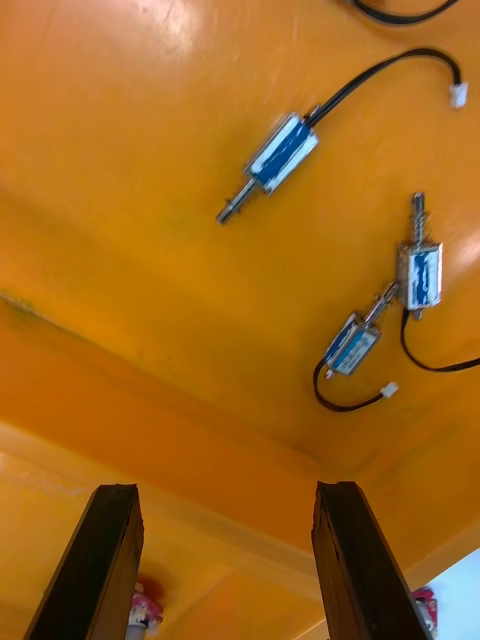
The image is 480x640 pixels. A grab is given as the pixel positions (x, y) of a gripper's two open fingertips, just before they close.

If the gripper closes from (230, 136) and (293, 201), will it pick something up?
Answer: Yes

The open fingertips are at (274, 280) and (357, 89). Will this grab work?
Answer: No

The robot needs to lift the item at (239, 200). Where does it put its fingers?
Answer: [[228, 143], [289, 203]]

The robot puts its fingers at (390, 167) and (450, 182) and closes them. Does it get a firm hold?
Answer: No

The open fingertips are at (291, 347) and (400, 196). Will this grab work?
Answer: No

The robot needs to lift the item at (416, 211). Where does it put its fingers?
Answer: [[358, 279], [439, 308]]

